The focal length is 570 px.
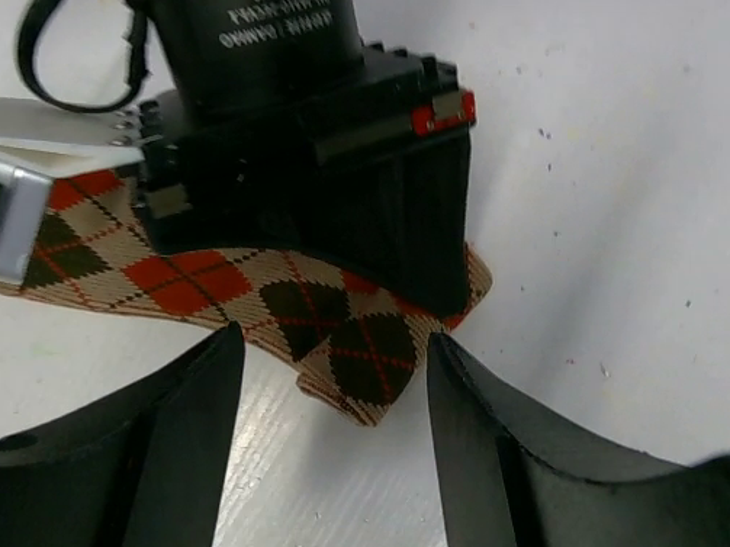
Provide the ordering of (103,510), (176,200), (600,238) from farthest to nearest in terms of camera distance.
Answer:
(600,238) → (176,200) → (103,510)

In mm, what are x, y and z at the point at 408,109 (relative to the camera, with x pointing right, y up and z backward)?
(12, 45, -157)

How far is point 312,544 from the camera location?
23.0 cm

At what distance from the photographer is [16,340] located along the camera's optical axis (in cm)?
24.6

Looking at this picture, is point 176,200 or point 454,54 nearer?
point 176,200

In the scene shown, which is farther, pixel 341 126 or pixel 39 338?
pixel 39 338

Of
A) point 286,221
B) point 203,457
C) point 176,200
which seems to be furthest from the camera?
point 286,221

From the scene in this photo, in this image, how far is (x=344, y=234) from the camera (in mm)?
188

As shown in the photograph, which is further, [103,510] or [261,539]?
[261,539]

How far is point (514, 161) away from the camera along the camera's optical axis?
261 millimetres

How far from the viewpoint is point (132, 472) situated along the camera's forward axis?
0.257ft

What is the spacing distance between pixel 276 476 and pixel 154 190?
141 millimetres

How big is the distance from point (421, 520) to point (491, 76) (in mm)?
201

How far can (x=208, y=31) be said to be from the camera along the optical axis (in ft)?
0.470

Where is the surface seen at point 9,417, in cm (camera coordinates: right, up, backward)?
(-15.3, -6.2, -24.0)

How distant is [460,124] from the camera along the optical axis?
16.6cm

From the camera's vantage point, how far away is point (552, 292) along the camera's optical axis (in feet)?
0.817

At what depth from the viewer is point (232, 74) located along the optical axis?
148mm

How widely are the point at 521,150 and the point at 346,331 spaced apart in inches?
4.63

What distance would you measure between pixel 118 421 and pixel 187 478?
2.4cm

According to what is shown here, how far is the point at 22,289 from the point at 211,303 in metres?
0.087

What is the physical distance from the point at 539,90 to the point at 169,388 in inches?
9.06

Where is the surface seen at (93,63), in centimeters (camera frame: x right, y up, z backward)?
(-13.2, 10.2, -27.2)
